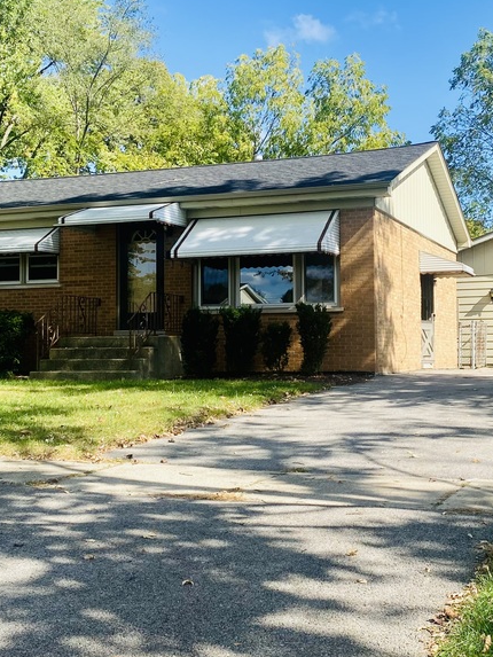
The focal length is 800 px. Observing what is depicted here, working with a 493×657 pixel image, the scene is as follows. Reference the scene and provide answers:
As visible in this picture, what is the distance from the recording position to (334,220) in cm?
1547

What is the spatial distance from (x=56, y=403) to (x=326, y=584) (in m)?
7.40

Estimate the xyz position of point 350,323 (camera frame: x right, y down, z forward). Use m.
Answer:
(2.04, -0.10, 15.79)

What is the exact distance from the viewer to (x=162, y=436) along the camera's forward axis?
891cm

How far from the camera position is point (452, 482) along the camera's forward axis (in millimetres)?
6375

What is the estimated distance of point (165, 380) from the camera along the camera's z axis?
15.1 metres

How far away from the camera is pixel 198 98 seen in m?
39.3

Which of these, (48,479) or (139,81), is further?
(139,81)

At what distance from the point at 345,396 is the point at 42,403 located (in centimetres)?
447

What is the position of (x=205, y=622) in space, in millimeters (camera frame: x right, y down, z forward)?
(-178, 1287, 3564)

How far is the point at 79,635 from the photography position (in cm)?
345

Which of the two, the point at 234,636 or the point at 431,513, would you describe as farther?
the point at 431,513

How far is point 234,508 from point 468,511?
1584mm

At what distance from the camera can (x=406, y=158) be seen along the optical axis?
57.2ft

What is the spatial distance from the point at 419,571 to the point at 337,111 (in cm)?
3718

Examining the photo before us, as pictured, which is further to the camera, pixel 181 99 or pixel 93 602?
pixel 181 99

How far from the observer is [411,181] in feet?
61.5

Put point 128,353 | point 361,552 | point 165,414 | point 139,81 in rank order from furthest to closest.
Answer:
point 139,81 → point 128,353 → point 165,414 → point 361,552

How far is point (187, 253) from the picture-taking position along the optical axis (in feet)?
51.5

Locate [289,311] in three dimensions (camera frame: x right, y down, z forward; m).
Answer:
(0.87, -0.35, 16.22)

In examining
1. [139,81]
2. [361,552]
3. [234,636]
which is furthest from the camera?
[139,81]

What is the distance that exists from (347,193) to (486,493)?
1035cm

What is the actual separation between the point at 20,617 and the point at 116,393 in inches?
331
